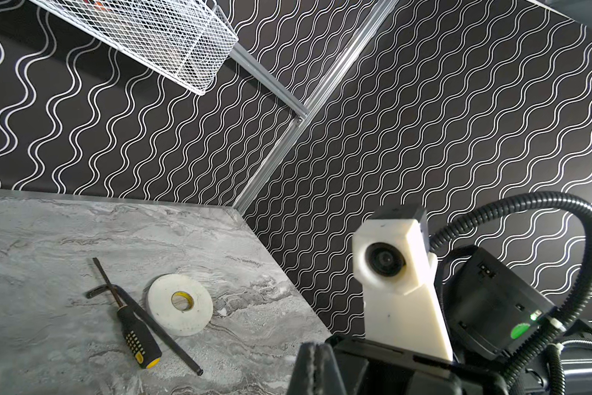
Rotating the image by a full turn, which half holds the white tape roll, right or left?
=> Left
Suppose the image is cut down the middle and the two halves trade places. Would the white tape roll then sit in the right-hand half?
=> Yes
